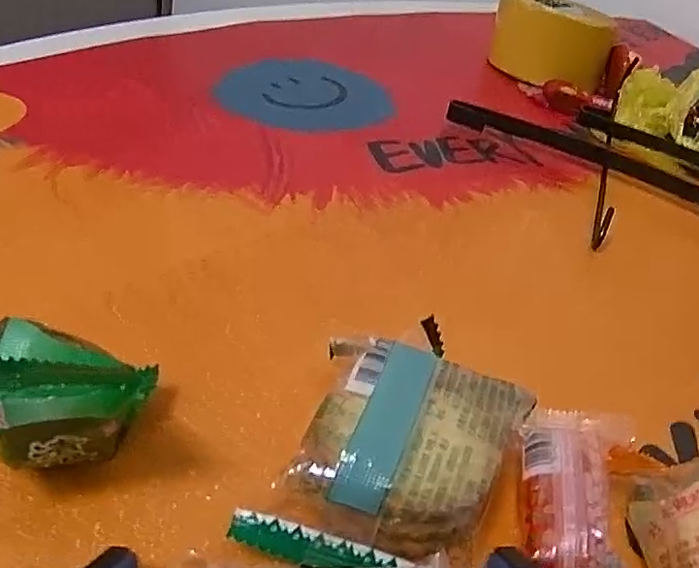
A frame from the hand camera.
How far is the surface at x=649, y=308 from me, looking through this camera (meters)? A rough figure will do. 0.28 meters or so.
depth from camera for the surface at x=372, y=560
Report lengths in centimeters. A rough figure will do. It's roughly 16 centimeters from the lens.
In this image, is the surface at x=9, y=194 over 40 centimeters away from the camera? No
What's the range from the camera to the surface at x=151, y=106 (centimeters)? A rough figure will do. It's 34 centimeters away.
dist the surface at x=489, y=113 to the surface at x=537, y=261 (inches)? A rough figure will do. 4 inches or so.
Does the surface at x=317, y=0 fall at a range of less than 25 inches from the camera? No
